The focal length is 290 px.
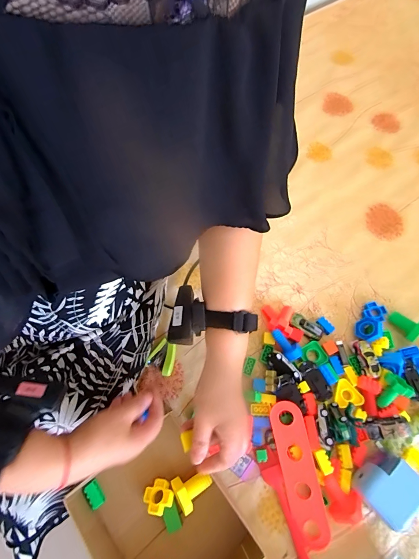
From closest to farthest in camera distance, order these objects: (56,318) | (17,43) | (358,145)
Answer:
(17,43) → (56,318) → (358,145)

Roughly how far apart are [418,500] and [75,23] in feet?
1.95

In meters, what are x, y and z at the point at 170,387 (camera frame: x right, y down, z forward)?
(-0.068, 0.188, 0.504)

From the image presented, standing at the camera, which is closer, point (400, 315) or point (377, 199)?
point (400, 315)

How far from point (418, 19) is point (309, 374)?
116.0cm

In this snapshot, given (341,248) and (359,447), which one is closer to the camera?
(359,447)

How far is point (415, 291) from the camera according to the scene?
0.56 meters

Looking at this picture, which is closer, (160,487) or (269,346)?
(160,487)

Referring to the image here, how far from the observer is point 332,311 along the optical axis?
22.16 inches

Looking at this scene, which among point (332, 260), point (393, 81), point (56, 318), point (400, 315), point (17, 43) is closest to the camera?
point (17, 43)

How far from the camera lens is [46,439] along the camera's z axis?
27.4 centimetres

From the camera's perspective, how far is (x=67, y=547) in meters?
0.94

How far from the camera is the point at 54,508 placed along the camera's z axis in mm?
389

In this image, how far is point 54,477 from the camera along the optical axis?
26.1 centimetres

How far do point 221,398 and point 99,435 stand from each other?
13.6cm

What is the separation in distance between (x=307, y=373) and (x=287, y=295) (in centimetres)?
15.6

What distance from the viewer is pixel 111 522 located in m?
0.41

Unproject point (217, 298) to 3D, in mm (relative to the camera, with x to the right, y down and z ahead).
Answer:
(9, 22, 345)

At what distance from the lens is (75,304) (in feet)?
1.08

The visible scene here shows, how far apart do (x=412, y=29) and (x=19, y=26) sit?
1.23 m

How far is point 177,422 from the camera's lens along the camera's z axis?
1.567 ft

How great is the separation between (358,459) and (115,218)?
50.1 centimetres

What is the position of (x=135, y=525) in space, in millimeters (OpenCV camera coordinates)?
(-105, 351, 414)
